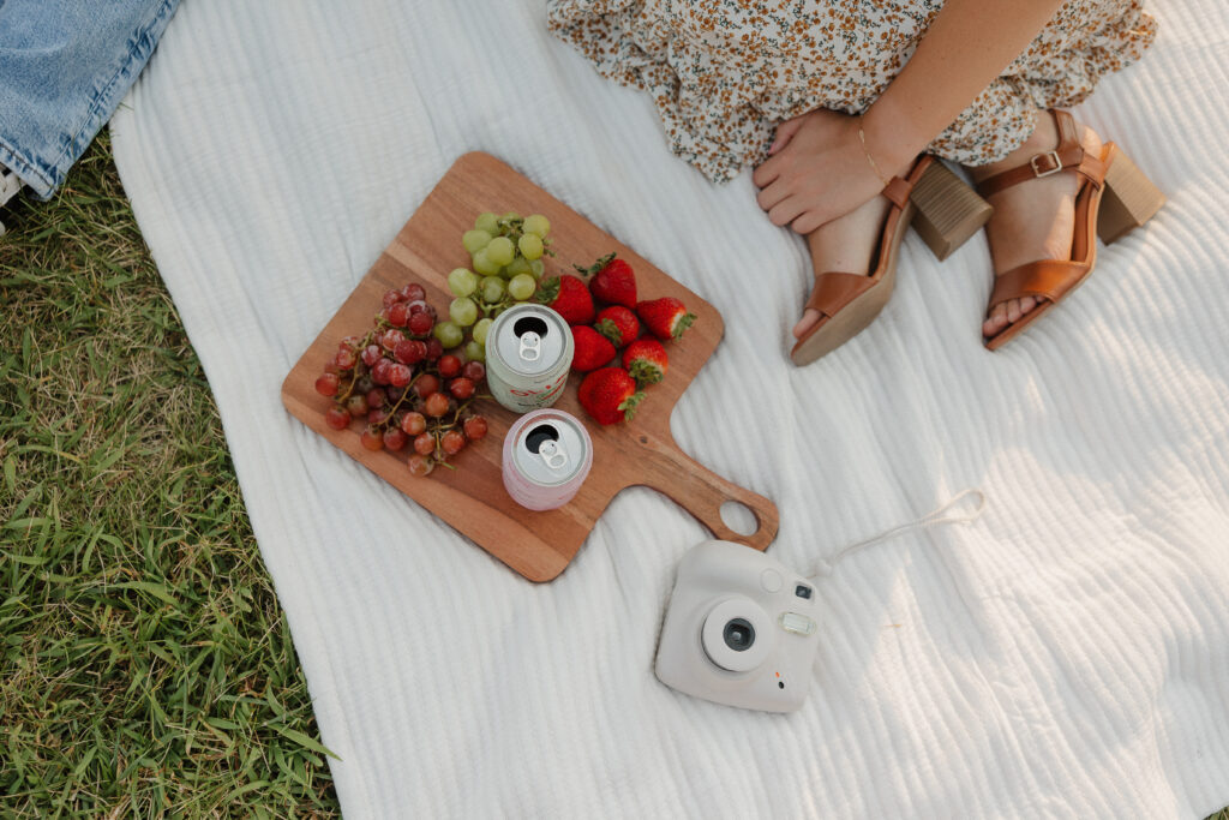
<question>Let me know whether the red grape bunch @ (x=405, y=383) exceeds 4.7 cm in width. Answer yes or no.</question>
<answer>yes</answer>
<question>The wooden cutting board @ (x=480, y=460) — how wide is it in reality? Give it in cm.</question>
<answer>Around 25.8 cm, I'd say.</answer>
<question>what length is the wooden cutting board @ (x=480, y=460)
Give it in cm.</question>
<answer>I make the wooden cutting board @ (x=480, y=460) about 37.3 cm.</answer>
